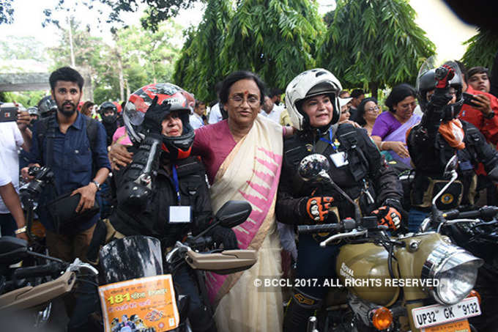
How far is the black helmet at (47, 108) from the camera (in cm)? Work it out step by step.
Opposite edges: (47, 95), (47, 116)
Physical span ≈ 31.6 cm
Span in the image = 116 − 95 = 21 px
Focal length ≈ 380 px
Distance = focal length × physical span ÷ span in the image = 380 × 31.6 ÷ 21 = 571.8 cm
